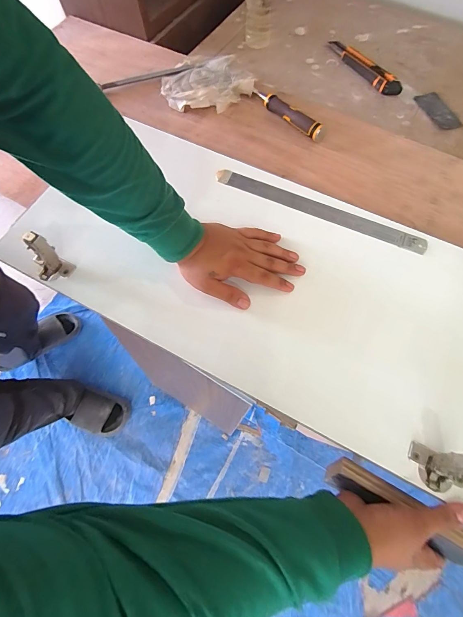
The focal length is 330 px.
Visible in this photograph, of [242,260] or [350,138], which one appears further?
[350,138]

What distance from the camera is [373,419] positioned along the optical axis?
409mm

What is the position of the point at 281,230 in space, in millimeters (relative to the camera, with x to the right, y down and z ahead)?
(78, -124, 474)

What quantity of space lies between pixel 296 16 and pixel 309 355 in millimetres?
815

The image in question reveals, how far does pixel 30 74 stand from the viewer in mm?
231

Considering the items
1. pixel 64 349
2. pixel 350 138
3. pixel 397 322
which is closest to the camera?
pixel 397 322

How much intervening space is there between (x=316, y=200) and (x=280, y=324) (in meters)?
0.209

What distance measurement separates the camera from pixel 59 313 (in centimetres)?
123.0

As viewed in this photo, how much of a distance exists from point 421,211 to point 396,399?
0.299m

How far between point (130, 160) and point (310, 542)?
39.7cm

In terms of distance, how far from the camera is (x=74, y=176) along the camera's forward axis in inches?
12.33

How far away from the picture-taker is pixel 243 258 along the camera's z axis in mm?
423

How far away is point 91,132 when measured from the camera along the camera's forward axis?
0.281 metres

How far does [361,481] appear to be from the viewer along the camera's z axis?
414 millimetres

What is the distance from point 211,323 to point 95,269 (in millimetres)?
187

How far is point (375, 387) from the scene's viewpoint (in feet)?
1.373

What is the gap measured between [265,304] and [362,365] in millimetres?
144

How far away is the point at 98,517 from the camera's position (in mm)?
281

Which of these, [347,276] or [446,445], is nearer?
[446,445]

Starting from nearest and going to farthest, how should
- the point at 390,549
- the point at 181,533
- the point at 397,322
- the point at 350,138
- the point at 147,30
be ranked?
1. the point at 181,533
2. the point at 390,549
3. the point at 397,322
4. the point at 350,138
5. the point at 147,30

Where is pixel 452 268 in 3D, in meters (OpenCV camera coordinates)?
(0.320, -0.064, 0.453)

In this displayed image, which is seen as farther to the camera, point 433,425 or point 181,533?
point 433,425

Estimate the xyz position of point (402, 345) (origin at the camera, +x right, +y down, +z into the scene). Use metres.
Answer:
(0.224, 0.040, 0.431)
